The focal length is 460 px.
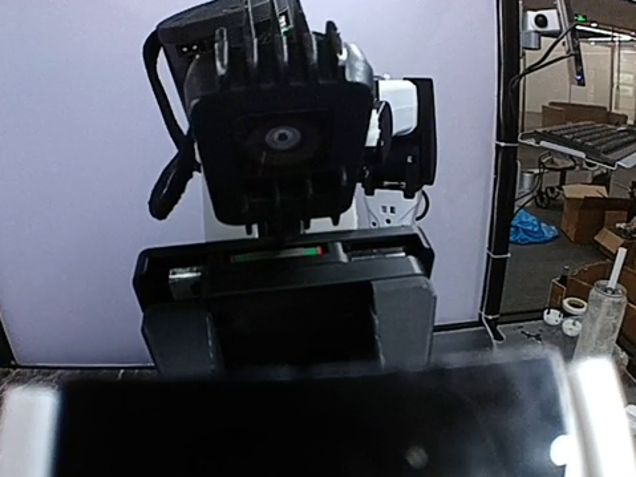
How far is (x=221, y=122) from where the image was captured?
0.095 metres

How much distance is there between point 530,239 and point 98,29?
3.219 meters

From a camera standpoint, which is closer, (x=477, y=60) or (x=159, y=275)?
(x=159, y=275)

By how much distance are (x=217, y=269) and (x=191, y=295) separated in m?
0.014

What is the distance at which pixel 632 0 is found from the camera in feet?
12.629

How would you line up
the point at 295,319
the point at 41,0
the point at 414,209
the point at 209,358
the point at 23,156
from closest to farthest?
the point at 209,358, the point at 295,319, the point at 414,209, the point at 41,0, the point at 23,156

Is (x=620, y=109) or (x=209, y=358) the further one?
(x=620, y=109)

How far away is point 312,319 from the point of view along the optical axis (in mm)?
142

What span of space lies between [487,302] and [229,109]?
32.62 inches

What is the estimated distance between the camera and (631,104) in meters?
4.230

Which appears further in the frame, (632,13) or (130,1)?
(632,13)

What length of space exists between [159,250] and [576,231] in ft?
11.908

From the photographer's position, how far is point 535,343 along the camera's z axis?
2.545 ft

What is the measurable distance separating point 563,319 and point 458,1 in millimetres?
640

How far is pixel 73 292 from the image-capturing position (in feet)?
2.567

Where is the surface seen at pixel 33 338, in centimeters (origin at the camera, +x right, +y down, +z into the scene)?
(-59.4, 20.2, 80.9)

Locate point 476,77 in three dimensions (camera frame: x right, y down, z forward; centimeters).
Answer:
(26.3, -26.8, 69.8)

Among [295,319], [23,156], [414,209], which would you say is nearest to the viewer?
[295,319]

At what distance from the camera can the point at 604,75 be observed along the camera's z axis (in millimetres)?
4111

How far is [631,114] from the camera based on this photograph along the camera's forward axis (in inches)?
168.59

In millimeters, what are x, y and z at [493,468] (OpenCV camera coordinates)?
(31, 39, 68)

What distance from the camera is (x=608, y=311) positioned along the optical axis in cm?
60.8

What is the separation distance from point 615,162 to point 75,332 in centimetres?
101.3
